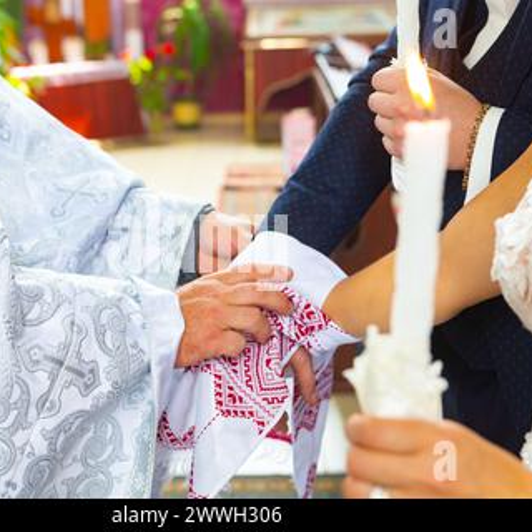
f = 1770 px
how wide is the candle holder at (398,379), more than 0.033 m? Return a boolean. True
Quick check: the lit white candle at (416,278) wider than 0.06 m? Return a boolean. False
Which one is farther, camera-wise: the candle holder at (398,379) or the white ruchnyk cloth? The white ruchnyk cloth
